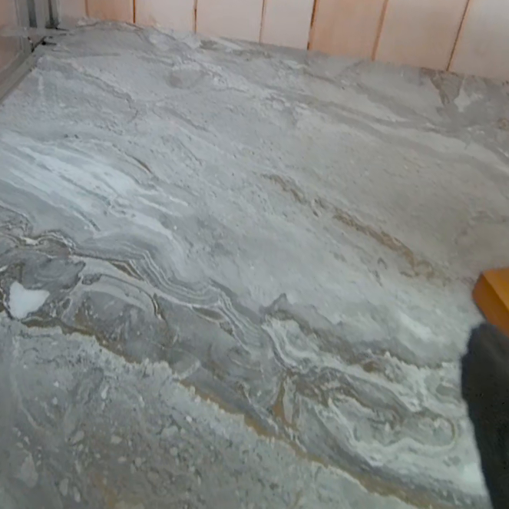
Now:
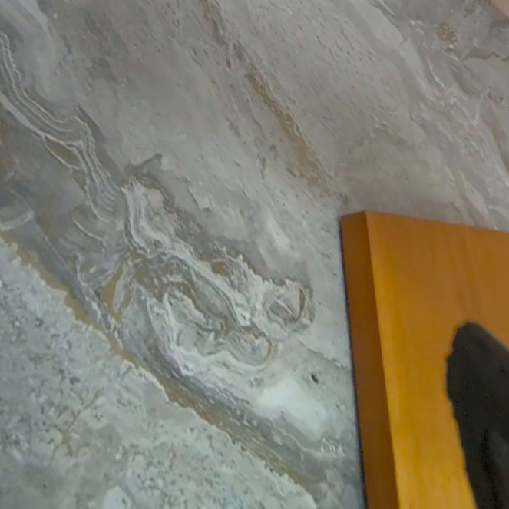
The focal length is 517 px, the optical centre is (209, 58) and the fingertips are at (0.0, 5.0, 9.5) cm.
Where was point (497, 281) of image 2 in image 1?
out of view
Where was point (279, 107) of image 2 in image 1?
[373, 229]
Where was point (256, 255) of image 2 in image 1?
[401, 348]
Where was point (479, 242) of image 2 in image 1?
out of view
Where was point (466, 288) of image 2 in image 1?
out of view
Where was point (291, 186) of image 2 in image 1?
[411, 285]
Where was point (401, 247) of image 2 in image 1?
out of view
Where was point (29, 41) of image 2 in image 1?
[163, 249]
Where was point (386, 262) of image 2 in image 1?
out of view
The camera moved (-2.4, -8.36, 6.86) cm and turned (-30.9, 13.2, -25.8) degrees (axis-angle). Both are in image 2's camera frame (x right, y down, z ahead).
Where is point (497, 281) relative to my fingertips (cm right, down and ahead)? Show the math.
Same point in image 1: out of view, so can't triangulate
Depth by eye ≈ 27.3 cm
Right of the camera ≈ 15.3 cm
Down from the camera ≈ 11.0 cm
From the fingertips = (right, down, depth) - fingertips = (15.3, 11.0, 27.3) - (0.0, 5.0, 9.5) = (15.3, 6.0, 17.8) cm
Between the fingers? no
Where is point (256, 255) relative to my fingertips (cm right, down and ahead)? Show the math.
Same point in image 1: (401, 348)
Lens distortion: small
Corrected for the turn = (401, 348) rotated by (30.9, -13.2, 25.8) degrees = (196, 66)
Parallax in y = 66 - 255 = -189 px
Pixels from centre = 66 - 58 = 8 px
Depth = (focal length × move down - pixels from centre × move ahead) / parallax = (517 × (-8.36) - 8 × 6.86) / (-189) = (-4322.12 - 54.88) / (-189) = -4377 / (-189) = 23.2 cm
Right of the camera ≈ 2.1 cm
Down from the camera ≈ 8.2 cm
From the fingertips = (right, down, depth) - fingertips = (2.1, 8.2, 23.2) - (0.0, 5.0, 9.5) = (2.1, 3.2, 13.7) cm
Between the fingers? no
